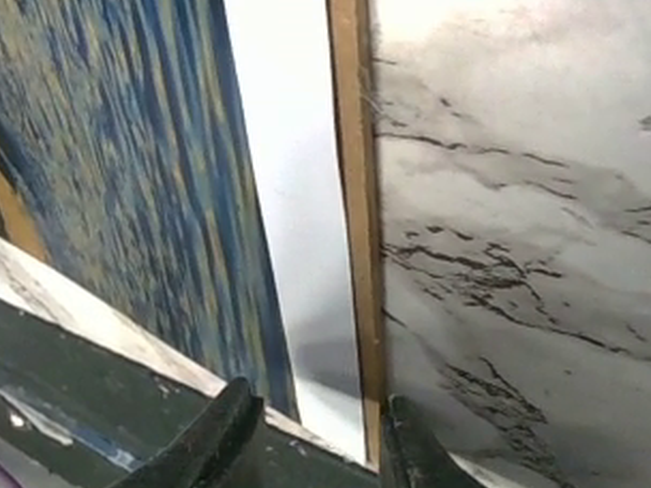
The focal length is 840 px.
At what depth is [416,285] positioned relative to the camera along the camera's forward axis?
0.120 m

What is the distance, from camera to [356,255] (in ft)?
0.399

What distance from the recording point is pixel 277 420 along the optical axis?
18.0 centimetres

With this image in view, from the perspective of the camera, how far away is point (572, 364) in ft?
0.358

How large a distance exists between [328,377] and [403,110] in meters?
0.065

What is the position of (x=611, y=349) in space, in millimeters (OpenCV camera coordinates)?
(36, 13, 103)

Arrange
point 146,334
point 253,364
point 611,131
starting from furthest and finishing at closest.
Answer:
point 146,334
point 253,364
point 611,131

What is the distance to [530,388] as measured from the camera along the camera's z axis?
0.118 meters

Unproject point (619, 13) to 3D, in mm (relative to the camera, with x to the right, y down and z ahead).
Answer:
(27, -21, 76)

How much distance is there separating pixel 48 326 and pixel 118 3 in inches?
6.08

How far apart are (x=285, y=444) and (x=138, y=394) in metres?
0.068

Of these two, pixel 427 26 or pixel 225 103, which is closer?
pixel 427 26

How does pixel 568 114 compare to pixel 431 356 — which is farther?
pixel 431 356

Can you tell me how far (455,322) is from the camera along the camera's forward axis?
12.0 centimetres

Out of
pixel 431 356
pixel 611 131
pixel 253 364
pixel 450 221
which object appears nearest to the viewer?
pixel 611 131

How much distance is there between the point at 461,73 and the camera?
0.300 ft

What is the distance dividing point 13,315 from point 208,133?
17.1 centimetres

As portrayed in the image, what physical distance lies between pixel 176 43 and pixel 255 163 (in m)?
0.020

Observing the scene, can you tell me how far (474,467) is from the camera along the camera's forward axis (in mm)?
142

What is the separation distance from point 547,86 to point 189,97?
0.057m

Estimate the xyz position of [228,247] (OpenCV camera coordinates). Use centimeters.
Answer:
(-1.7, 0.1, 14.4)

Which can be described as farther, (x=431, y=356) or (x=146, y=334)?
(x=146, y=334)

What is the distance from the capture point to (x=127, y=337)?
21.1 centimetres
